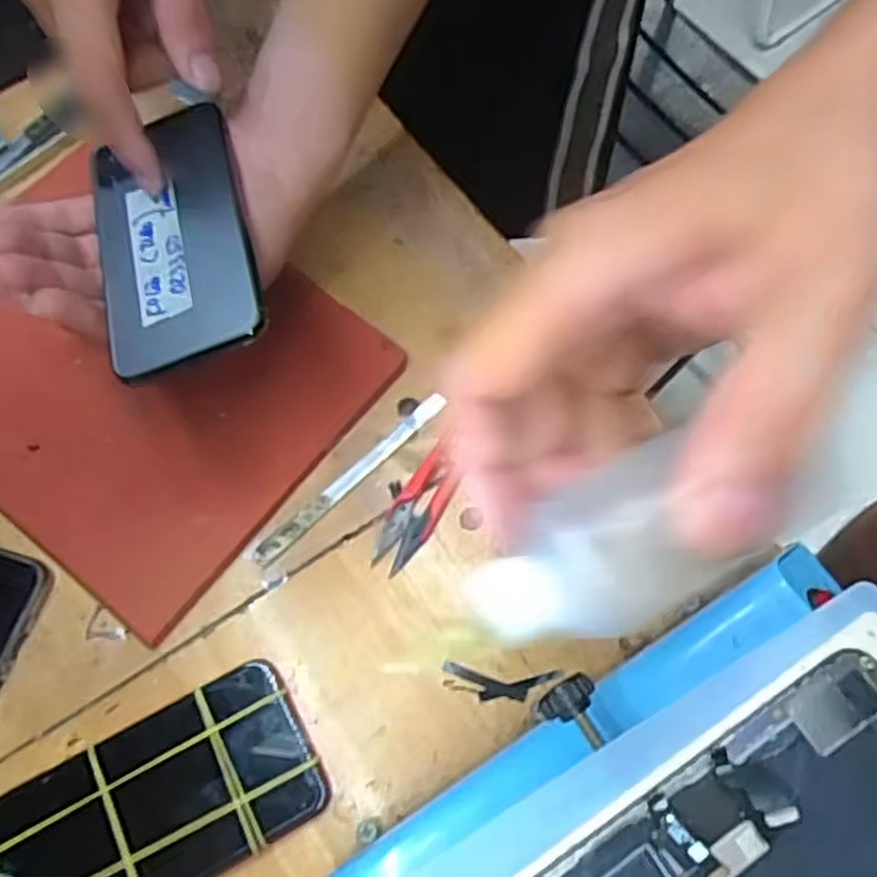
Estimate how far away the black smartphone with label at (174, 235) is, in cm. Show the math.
Opposite edges: (147, 125), (195, 358)
Physical size across the line of sight: about 10.6 cm
Size in the image = sqrt((195 - 147)^2 + (358 - 125)^2) = 238 px
Focal length: about 780 px
Depth = focal length * physical size / size in the image = 780 * 10.6 / 238 = 34.7 cm
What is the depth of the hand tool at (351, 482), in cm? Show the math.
Opposite edges: (254, 563), (443, 397)
Physical size across the line of sight: about 13.3 cm
Size in the image = sqrt((443 - 254)^2 + (563 - 397)^2) = 252 px
Depth = focal length * physical size / size in the image = 780 * 13.3 / 252 = 41.2 cm
